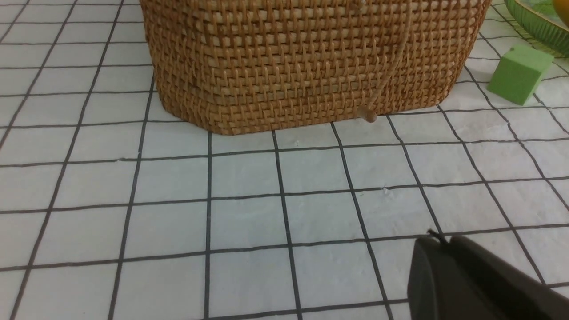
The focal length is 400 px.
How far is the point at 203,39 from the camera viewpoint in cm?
24.9

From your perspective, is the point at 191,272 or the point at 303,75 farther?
the point at 303,75

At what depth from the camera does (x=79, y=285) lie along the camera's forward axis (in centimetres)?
21.3

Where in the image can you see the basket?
(311, 58)

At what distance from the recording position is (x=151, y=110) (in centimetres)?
31.6

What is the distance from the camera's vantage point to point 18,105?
0.311 m

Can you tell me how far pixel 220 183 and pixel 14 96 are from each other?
19.0 cm

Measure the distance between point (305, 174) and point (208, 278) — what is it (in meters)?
0.098

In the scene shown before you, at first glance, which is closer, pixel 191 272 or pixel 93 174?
pixel 191 272

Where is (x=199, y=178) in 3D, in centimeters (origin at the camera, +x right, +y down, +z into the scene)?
(-5.9, 0.9, 27.1)

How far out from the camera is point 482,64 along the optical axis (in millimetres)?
394

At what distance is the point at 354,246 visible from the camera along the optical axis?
0.789 ft

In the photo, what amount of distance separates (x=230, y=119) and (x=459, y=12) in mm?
177

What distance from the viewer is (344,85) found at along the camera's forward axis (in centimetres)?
29.6

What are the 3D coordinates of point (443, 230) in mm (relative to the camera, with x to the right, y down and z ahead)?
(98, 41, 253)

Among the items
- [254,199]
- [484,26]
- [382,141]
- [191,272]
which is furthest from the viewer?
[484,26]

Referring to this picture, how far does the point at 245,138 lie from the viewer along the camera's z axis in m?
0.300

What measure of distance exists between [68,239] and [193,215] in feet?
0.231
